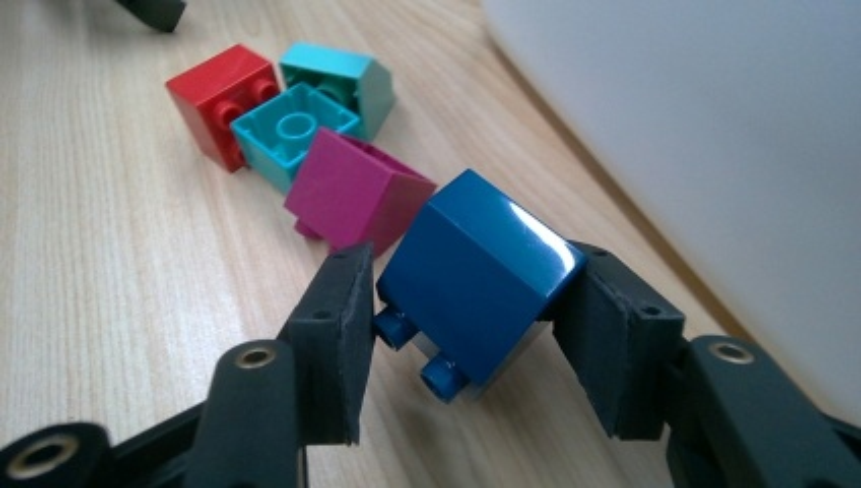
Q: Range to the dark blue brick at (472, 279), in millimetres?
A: 84 millimetres
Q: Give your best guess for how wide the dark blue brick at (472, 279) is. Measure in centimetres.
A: 3.1 centimetres
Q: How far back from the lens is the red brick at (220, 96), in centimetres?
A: 14.6 centimetres
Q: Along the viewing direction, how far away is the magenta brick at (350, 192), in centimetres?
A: 12.7 centimetres
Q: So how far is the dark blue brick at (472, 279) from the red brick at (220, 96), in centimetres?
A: 11.4 centimetres
